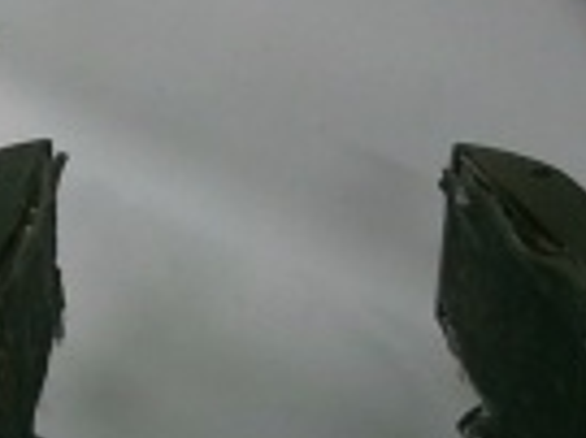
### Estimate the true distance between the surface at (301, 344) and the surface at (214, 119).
3.5 centimeters

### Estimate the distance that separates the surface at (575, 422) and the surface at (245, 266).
5.7 centimeters

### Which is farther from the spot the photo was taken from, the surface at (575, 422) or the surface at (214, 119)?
The surface at (214, 119)

